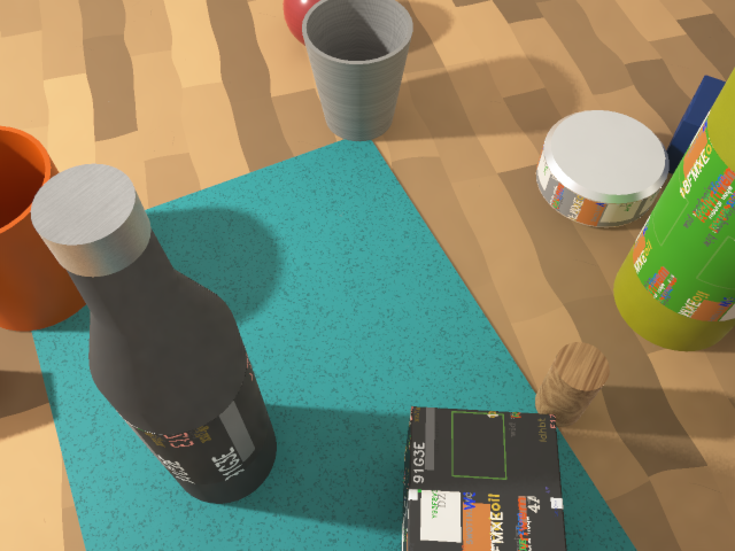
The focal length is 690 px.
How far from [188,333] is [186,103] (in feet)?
1.127

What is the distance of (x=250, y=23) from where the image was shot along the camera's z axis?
0.599 meters

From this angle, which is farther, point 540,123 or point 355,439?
point 540,123

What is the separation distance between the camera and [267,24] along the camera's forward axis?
23.56 inches

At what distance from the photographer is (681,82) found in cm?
55.9

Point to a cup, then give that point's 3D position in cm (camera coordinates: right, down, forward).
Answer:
[357, 84], at (-0.7, -12.8, 46.5)

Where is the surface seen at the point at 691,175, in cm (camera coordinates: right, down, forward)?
(16.1, -5.0, 34.4)

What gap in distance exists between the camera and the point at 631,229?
483mm

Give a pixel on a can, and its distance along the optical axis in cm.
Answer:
(601, 168), 46.6 cm

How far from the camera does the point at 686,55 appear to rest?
0.576 metres

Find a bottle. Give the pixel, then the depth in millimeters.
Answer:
(157,338), 244 millimeters

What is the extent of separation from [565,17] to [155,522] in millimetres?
512

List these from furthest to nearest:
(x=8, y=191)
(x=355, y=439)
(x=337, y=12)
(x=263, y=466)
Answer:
(x=337, y=12) > (x=8, y=191) > (x=355, y=439) > (x=263, y=466)

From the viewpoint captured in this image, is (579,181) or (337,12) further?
(337,12)

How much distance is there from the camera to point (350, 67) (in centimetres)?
45.0

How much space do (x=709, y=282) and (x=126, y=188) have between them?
0.304m

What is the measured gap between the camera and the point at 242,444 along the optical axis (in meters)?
0.330

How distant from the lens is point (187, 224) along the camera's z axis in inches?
19.05

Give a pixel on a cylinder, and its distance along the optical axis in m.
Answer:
(572, 382), 0.361 m

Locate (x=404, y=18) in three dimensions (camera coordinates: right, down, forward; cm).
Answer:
(2.6, -17.6, 47.5)

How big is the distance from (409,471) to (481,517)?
0.037 meters
